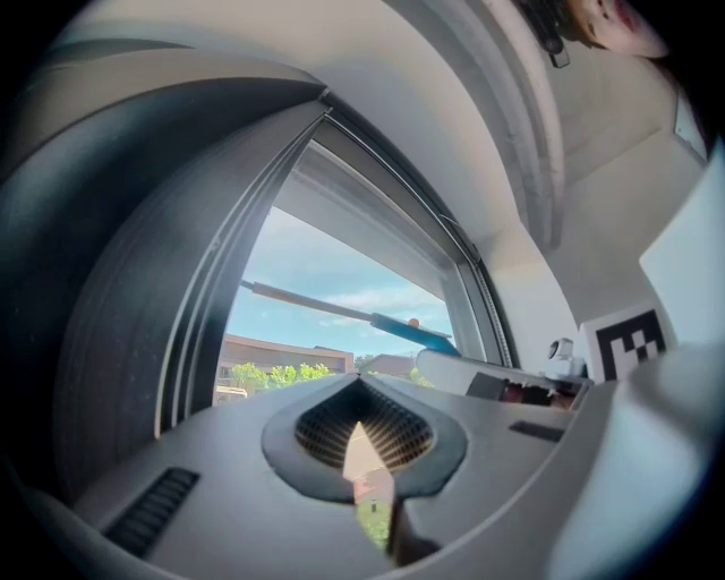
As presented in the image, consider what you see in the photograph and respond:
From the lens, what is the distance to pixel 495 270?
637mm

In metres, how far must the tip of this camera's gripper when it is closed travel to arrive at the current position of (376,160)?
0.443

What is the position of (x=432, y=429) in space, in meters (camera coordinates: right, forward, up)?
(0.028, 0.050, -0.053)

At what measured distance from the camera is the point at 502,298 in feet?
1.929

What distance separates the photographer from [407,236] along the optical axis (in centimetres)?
58.0

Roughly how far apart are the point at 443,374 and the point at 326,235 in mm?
367

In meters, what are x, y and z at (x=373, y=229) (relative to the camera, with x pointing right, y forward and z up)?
(0.048, 0.496, 0.183)

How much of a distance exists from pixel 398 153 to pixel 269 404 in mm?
482

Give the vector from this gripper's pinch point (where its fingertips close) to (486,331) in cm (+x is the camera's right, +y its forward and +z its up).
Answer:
(49.2, 45.0, -10.6)

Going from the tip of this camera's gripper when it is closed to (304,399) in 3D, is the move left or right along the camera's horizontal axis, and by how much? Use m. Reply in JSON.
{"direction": "left", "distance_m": 0.034}

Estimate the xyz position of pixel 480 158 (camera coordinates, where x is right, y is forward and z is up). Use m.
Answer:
(0.391, 0.389, 0.419)

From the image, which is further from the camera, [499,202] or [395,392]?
[499,202]

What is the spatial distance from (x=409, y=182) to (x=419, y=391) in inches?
17.28

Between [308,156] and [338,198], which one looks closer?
[308,156]

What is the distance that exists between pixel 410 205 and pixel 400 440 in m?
0.549

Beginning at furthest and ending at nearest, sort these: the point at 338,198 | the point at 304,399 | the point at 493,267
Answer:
the point at 493,267 → the point at 338,198 → the point at 304,399

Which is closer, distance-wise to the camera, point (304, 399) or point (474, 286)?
point (304, 399)

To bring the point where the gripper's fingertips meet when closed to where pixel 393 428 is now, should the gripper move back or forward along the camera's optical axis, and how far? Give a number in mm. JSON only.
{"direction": "back", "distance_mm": 39}

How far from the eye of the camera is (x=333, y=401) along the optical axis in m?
0.078

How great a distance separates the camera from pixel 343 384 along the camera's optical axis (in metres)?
0.090

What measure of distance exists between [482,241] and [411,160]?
0.553 metres

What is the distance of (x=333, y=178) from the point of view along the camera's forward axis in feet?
1.297

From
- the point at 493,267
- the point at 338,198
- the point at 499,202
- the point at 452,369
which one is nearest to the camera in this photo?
the point at 452,369

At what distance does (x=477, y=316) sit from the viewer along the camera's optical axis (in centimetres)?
60.4

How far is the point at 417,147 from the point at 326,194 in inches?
11.81

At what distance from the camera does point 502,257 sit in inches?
24.59

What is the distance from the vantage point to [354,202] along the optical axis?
448 millimetres
